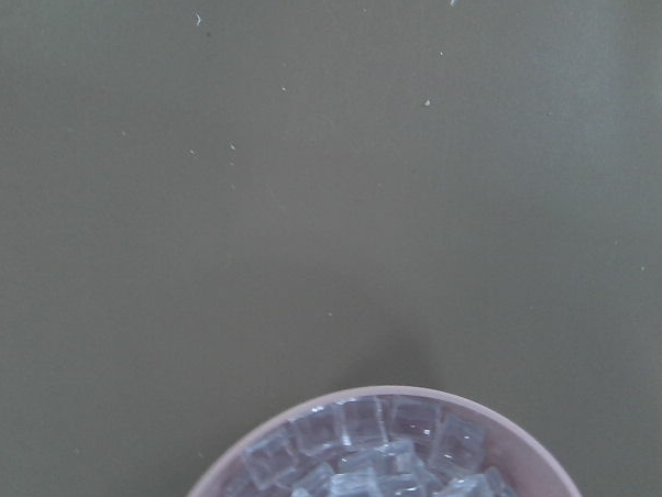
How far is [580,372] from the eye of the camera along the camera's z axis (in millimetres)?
322

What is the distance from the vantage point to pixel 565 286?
32.6 centimetres

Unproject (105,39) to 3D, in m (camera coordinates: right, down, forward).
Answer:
(-0.139, -0.129, 0.314)

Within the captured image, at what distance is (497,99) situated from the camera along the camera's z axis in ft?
1.091

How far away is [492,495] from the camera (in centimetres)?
25.1

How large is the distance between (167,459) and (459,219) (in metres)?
0.228

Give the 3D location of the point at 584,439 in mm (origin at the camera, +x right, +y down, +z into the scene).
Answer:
(158, 119, 319)

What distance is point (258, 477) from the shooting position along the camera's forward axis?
0.240 m

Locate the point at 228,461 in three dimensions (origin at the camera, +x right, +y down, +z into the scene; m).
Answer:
(-0.044, 0.091, 0.217)

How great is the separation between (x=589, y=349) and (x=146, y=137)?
1.003 feet

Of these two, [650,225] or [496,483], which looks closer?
[496,483]

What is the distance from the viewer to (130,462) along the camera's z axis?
0.967ft

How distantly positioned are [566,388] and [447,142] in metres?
0.172

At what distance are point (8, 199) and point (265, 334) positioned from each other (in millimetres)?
173

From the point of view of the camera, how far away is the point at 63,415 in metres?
0.294

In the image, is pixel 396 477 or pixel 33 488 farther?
pixel 33 488

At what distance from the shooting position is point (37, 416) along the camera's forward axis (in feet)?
0.960

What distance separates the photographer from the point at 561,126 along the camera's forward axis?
1.098 ft

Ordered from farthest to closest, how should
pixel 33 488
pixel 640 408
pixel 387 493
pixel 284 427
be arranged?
pixel 640 408 → pixel 33 488 → pixel 387 493 → pixel 284 427

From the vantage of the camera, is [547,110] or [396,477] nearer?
[396,477]

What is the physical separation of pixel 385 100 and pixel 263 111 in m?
0.077

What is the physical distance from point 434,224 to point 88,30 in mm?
245

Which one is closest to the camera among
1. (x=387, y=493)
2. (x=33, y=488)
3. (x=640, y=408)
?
(x=387, y=493)
